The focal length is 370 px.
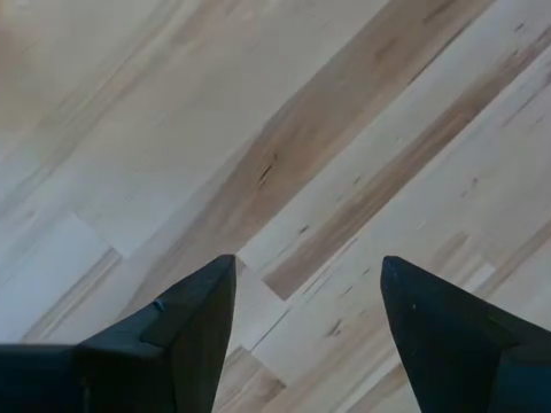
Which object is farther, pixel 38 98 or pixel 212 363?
pixel 38 98

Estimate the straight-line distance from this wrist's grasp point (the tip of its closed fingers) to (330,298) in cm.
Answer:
13.7

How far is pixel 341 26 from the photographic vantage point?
0.216 metres

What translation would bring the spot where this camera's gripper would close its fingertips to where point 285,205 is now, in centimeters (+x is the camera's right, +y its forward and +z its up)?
(-0.6, 11.8, 2.0)

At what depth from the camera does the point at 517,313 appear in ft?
0.826

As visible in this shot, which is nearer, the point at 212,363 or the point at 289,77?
the point at 212,363

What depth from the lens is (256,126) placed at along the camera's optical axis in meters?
0.219

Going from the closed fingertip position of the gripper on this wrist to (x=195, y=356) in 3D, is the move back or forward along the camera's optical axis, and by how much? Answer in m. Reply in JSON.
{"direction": "back", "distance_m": 0.041}

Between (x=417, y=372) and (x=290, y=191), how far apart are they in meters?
0.150

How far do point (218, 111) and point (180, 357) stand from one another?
0.175 meters

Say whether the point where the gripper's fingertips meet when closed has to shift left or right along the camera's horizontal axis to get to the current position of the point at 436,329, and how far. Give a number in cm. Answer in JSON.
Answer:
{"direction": "right", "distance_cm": 2.2}

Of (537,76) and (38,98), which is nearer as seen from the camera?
(38,98)

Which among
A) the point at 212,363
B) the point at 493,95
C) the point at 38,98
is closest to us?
the point at 212,363

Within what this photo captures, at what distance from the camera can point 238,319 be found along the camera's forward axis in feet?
0.768

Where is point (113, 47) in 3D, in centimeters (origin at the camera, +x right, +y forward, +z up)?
(-9.0, 20.6, 8.8)

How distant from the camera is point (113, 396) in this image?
0.040 metres

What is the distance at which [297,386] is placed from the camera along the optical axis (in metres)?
0.244

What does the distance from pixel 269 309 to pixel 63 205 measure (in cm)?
13.7

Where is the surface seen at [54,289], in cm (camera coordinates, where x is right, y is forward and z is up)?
(-13.2, 22.1, -5.0)

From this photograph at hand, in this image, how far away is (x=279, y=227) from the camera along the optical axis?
0.228 meters

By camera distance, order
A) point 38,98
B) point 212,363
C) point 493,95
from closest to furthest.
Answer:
point 212,363
point 38,98
point 493,95

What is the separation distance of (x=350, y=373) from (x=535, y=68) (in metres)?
0.229

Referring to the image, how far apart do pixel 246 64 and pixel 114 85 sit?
0.075 metres

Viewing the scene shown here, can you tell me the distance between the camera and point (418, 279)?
8.9 centimetres

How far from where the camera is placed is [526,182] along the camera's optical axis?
9.41 inches

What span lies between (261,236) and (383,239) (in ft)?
0.257

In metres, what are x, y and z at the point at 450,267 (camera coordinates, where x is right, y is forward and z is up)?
(0.116, 0.242, -0.041)
